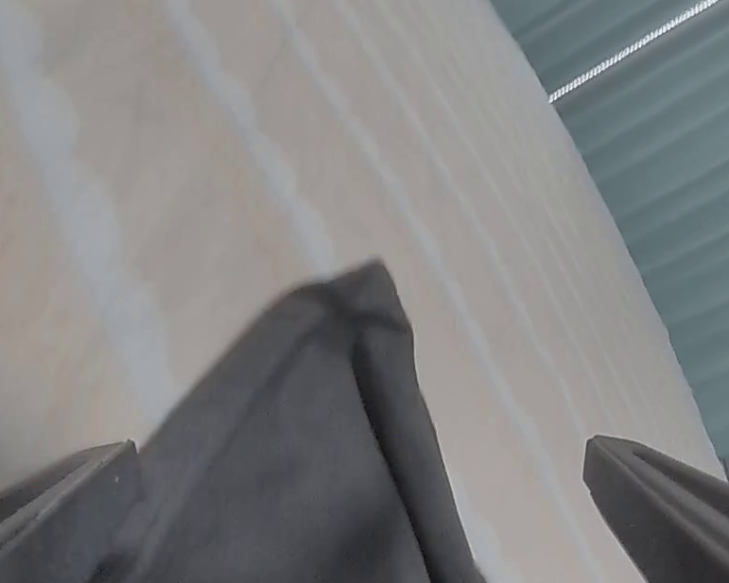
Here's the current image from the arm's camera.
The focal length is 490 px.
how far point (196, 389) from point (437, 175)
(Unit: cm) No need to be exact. ~21 centimetres
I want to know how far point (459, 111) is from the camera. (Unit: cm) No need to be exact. ~37 centimetres
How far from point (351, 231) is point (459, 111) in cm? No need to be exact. ~24 centimetres
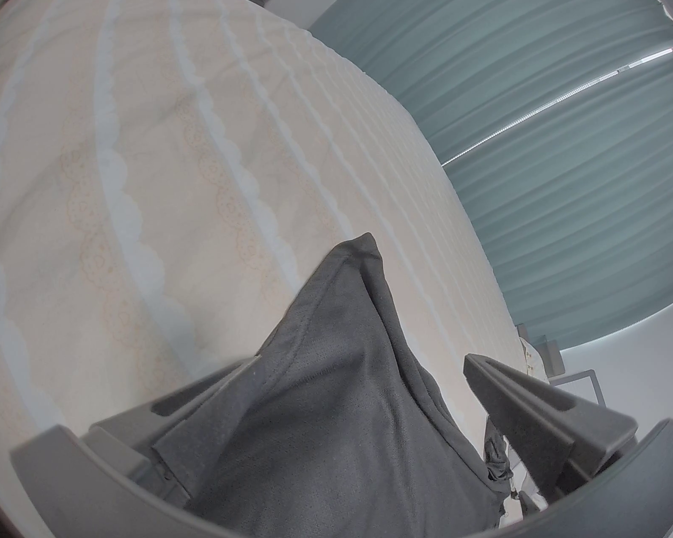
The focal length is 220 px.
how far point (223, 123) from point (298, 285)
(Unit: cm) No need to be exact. ~13 centimetres
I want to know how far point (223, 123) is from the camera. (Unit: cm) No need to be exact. ~14 centimetres
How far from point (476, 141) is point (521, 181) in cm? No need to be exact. ~37 centimetres
